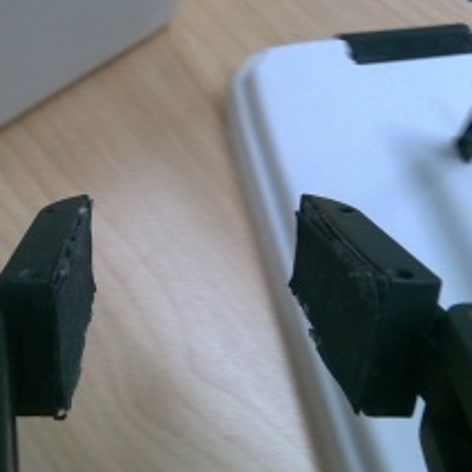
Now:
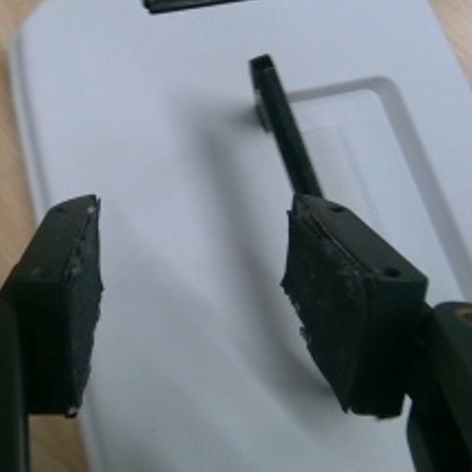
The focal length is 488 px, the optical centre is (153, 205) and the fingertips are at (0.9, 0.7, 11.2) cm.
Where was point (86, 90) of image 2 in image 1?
[313, 121]
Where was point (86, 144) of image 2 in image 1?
[318, 165]
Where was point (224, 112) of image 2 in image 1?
[430, 147]
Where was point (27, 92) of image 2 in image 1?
[261, 120]
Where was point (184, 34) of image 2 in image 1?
[389, 82]
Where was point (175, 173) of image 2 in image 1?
[396, 194]
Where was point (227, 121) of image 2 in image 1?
[433, 154]
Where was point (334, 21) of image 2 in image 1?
out of view
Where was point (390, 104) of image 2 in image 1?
out of view
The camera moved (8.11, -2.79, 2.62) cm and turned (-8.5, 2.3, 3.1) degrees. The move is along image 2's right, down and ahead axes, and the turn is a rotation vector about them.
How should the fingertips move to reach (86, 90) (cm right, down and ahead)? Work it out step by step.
Same point in image 1: (313, 121)
Lens distortion: small
Without the rotation = (313, 121) rotated by (8.5, -2.3, -3.1) degrees = (290, 37)
Shift in x = 290 - 86 = 204 px
Pixels from centre = 290 - 153 = 137 px
Depth = (focal length * move right - pixels from centre * move ahead) / shift = (488 * 8.11 - 137 * 2.62) / 204 = (3957.68 - 358.94) / 204 = 3598.74 / 204 = 17.6 cm
Right of the camera = (x - centre x) * depth / focal length = (86 - 153) * 17.6 / 488 = -2.4 cm
Down from the camera = (y - centre y) * depth / focal length = (90 - 205) * 17.6 / 488 = -4.1 cm
From the fingertips = (right, down, depth) - fingertips = (-2.4, -4.1, 17.6) - (0.9, 0.7, 11.2) = (-3.3, -4.8, 6.4) cm
Is that point where the fingertips would close? no
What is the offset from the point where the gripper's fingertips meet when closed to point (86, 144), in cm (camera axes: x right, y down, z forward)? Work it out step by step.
Same point in image 1: (318, 165)
Lens distortion: small
Without the rotation = (318, 165) rotated by (8.5, -2.3, -3.1) degrees = (296, 83)
Shift in x = 296 - 86 = 210 px
Pixels from centre = 296 - 153 = 143 px
Depth = (focal length * move right - pixels from centre * move ahead) / shift = (488 * 8.11 - 143 * 2.62) / 210 = (3957.68 - 374.66) / 210 = 3583.02 / 210 = 17.1 cm
Right of the camera = (x - centre x) * depth / focal length = (86 - 153) * 17.1 / 488 = -2.3 cm
Down from the camera = (y - centre y) * depth / focal length = (144 - 205) * 17.1 / 488 = -2.1 cm
From the fingertips = (right, down, depth) - fingertips = (-2.3, -2.1, 17.1) - (0.9, 0.7, 11.2) = (-3.2, -2.8, 5.9) cm
Is that point where the fingertips would close? no
